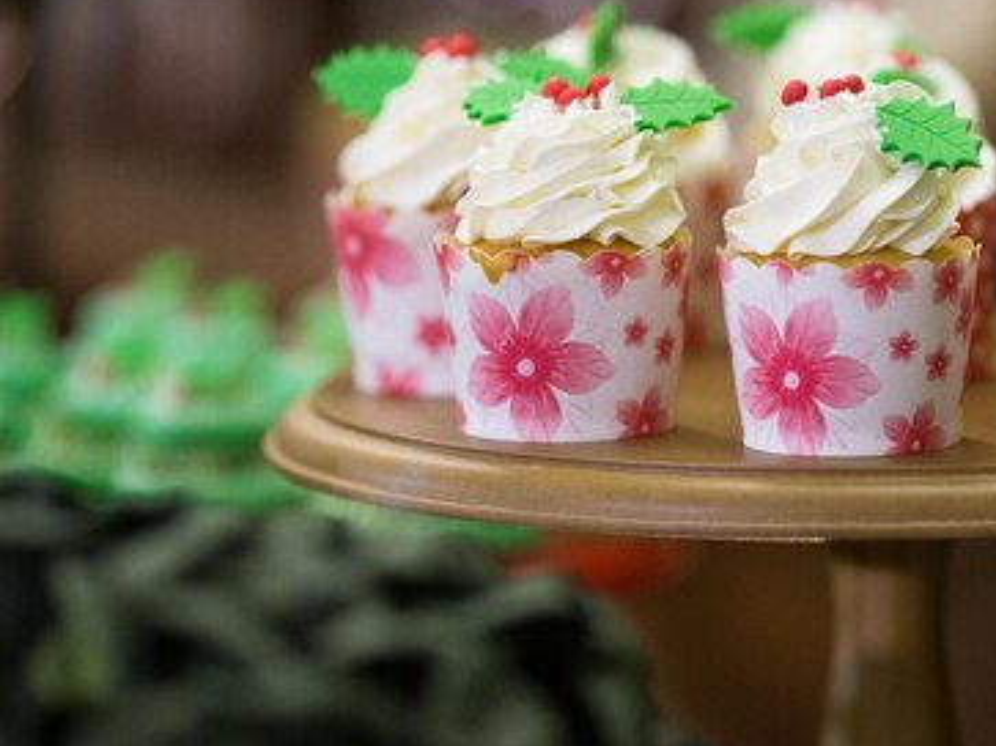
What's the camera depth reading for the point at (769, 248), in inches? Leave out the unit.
37.2
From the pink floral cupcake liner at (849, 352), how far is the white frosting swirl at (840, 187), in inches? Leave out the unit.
1.6
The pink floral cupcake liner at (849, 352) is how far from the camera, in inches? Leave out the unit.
37.0
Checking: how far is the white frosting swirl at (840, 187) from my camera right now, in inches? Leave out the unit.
36.8
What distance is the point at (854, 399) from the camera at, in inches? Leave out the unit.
37.1
